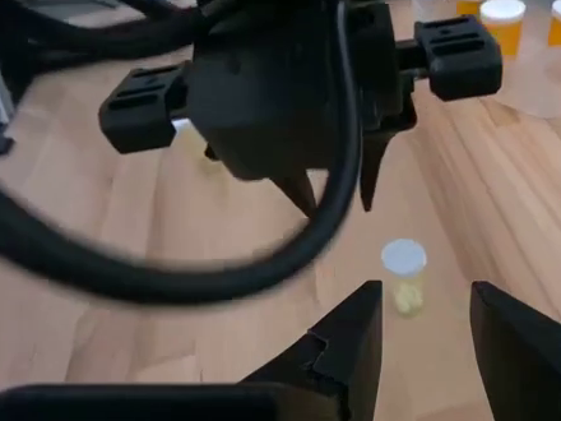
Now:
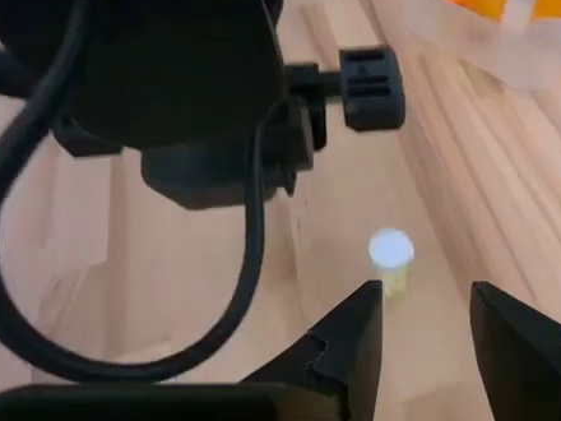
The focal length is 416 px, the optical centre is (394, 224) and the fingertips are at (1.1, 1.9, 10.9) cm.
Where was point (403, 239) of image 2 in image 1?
[416, 249]
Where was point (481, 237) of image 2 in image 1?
[497, 250]
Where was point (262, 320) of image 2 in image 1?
[281, 333]
